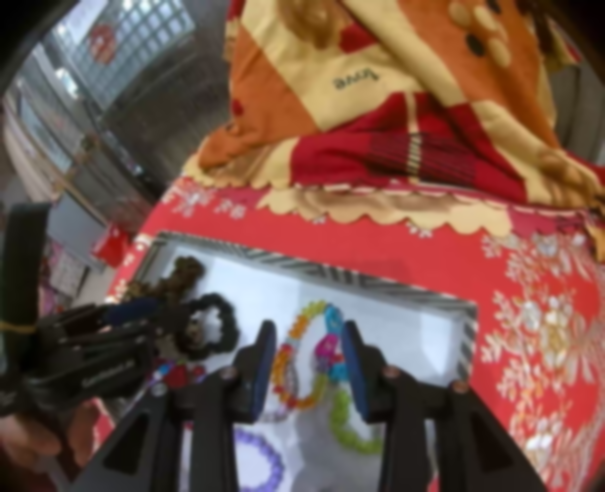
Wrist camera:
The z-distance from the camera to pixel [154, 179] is 906 millimetres.
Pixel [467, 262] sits 164 millimetres from the camera.
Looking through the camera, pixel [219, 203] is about 298 millimetres away.
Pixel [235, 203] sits 282 millimetres from the camera.
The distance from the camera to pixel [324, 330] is 171 millimetres.
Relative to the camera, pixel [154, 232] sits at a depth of 311 millimetres.
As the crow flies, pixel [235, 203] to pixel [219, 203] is 34 millimetres.
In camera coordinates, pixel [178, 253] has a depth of 263 millimetres.
